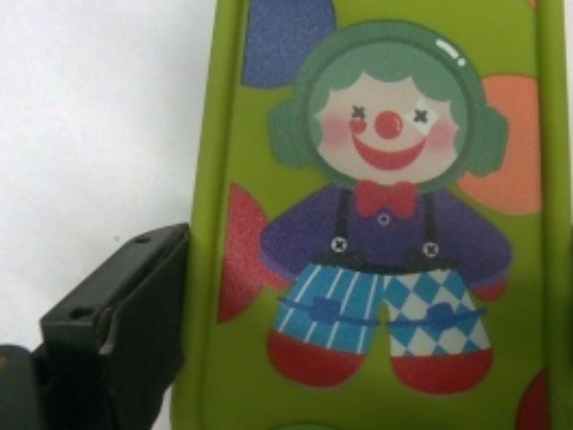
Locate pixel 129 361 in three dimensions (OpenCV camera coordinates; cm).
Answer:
(-2.1, 2.0, 6.6)

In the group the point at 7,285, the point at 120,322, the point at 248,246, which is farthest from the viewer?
the point at 7,285

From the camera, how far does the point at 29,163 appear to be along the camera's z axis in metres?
0.125

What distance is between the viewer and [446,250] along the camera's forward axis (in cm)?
8.1

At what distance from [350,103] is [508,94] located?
0.099 feet

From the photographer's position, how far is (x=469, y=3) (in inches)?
3.66

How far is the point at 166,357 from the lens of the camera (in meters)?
0.077

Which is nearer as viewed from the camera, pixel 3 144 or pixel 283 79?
pixel 283 79

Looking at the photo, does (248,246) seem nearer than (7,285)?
Yes

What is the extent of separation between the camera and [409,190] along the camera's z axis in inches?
3.35

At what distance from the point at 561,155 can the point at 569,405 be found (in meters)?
0.043

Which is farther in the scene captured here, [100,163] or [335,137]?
[100,163]

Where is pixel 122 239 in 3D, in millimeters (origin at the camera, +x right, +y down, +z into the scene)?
(-40, 6, 118)

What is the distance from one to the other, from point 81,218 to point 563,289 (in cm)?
10.8

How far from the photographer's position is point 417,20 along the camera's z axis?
3.65 inches

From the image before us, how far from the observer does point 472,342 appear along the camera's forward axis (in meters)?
0.077

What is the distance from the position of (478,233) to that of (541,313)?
17 mm

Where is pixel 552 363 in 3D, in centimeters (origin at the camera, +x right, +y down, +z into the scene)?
(4.4, 2.5, 7.4)

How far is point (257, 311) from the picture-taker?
8.3 cm

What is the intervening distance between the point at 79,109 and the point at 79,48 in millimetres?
17

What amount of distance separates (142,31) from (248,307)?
0.086 meters

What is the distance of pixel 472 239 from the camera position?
0.081m

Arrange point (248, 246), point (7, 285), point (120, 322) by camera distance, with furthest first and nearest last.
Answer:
1. point (7, 285)
2. point (248, 246)
3. point (120, 322)
